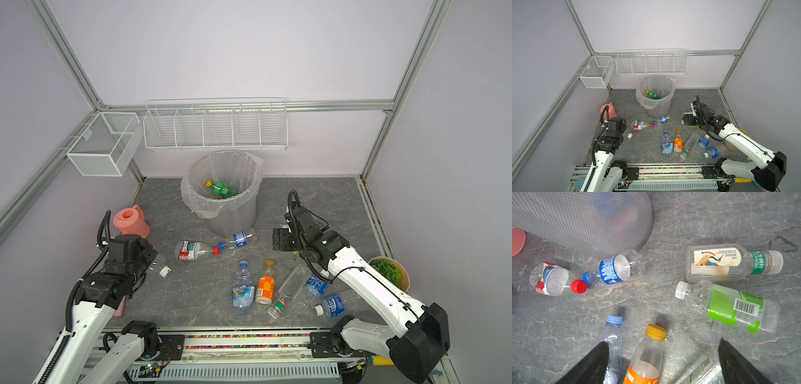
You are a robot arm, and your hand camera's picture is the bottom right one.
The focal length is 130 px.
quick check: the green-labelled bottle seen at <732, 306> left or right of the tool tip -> Right.
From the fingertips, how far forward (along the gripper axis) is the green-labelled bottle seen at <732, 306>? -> 9.8 centimeters.
